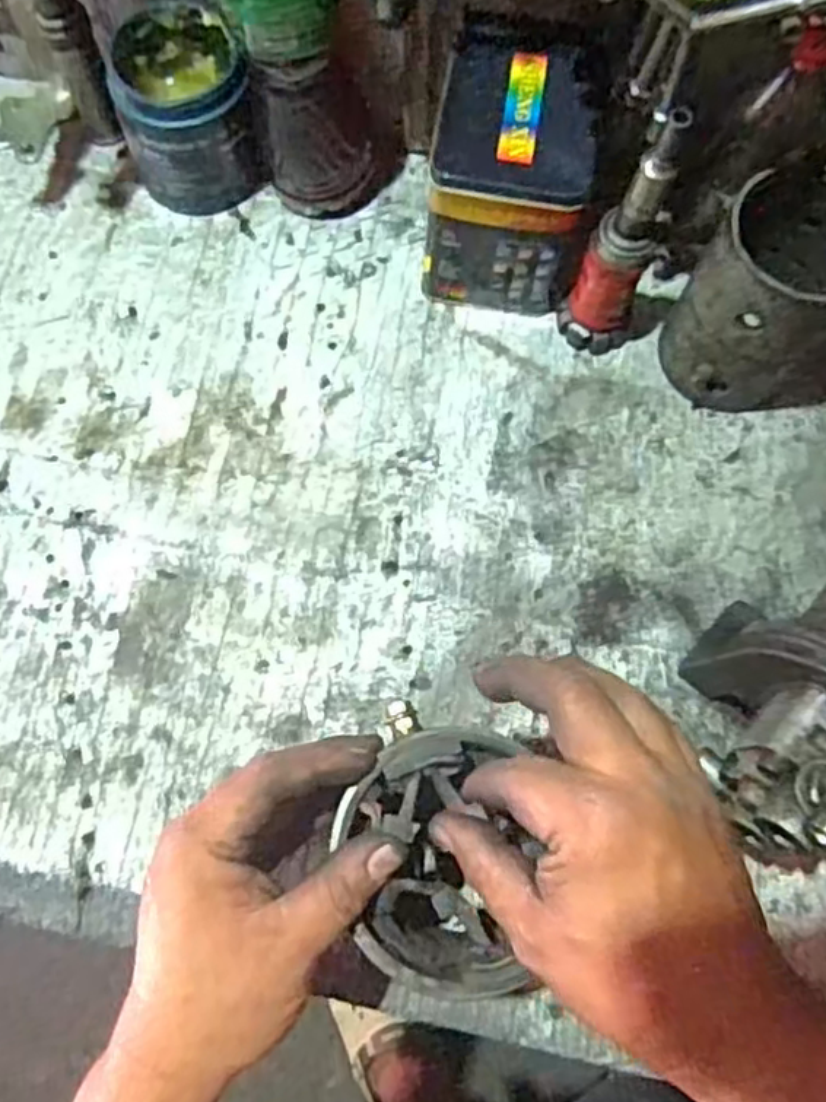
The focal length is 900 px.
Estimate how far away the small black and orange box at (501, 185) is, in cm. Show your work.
Edge pixels: (534, 26), (492, 311)
Real size ≈ 18.8 cm
Apparent size = √((534 − 492)² + (311 − 26)²) = 288 px
Depth = focal length × real size / apparent size = 900 × 18.8 / 288 = 58.8 cm
